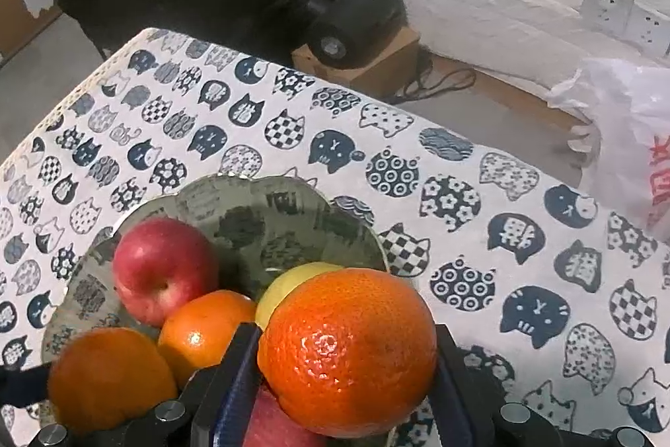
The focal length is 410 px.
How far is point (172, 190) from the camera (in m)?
0.345
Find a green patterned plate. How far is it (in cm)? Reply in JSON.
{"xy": [264, 227], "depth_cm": 30.4}
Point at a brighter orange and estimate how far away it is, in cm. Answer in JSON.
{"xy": [349, 347], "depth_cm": 8.9}
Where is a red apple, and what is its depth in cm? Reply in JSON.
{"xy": [165, 263], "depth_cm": 23.3}
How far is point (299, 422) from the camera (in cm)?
9.5
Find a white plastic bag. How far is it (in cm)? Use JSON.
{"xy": [653, 120], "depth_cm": 45.2}
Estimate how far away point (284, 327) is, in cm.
9.7
